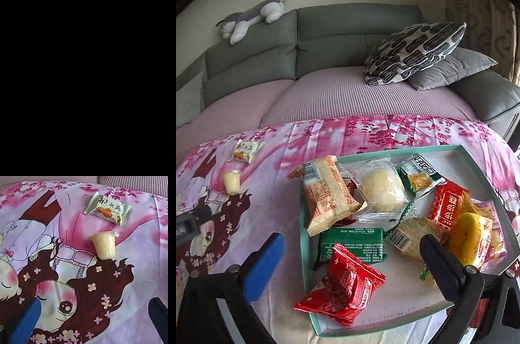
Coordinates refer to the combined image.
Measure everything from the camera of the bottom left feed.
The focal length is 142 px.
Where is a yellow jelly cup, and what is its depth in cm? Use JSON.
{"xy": [105, 245], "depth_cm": 20.6}
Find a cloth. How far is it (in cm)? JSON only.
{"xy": [140, 332], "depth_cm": 16.7}
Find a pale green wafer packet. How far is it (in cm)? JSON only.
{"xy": [108, 208], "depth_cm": 25.2}
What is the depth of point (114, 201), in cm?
26.4
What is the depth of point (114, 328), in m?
0.172
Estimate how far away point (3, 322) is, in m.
0.171
